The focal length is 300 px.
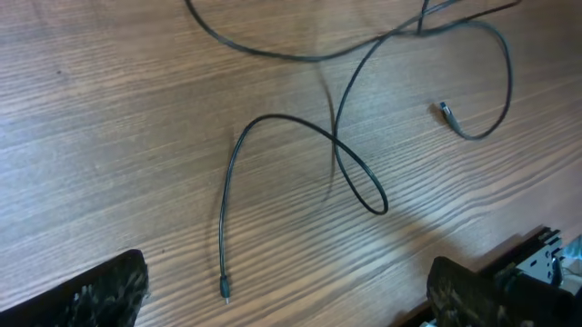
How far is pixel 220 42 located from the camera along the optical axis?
0.853 ft

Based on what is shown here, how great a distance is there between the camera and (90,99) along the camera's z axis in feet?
0.745

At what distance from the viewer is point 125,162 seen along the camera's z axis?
9.45 inches

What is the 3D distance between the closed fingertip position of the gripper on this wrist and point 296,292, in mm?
244

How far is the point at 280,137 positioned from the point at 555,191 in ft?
1.626

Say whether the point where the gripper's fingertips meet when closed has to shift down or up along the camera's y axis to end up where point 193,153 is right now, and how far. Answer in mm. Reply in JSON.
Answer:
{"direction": "up", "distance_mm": 44}

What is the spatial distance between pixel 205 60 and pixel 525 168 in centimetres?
48.5

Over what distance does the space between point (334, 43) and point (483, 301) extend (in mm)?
281

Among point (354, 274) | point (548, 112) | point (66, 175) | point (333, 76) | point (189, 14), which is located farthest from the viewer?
point (548, 112)

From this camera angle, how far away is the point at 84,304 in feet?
0.220

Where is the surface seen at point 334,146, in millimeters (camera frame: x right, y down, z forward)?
(45, -19, 315)

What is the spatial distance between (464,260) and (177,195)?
0.395 metres

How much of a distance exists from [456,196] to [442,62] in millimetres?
177

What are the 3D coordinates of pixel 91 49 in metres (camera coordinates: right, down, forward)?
(-0.154, -0.088, 0.224)

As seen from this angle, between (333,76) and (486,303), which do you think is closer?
(486,303)

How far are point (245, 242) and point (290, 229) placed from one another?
0.156 ft

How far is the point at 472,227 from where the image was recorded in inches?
16.35

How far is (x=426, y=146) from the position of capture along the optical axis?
0.366 meters

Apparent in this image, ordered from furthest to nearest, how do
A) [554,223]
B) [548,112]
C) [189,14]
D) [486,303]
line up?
[554,223], [548,112], [189,14], [486,303]

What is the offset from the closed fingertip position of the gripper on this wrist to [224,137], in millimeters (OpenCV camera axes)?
(-61, -58, 174)

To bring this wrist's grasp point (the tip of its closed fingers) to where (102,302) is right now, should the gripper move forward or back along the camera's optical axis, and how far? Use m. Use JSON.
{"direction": "back", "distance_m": 0.021}

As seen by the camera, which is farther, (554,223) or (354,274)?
(554,223)

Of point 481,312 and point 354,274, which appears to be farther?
point 354,274

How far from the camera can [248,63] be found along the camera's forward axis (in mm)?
271

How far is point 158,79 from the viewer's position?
0.800 ft

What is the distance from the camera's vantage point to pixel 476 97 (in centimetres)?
39.1

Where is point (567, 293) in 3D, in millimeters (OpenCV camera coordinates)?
(341, 160, 362)
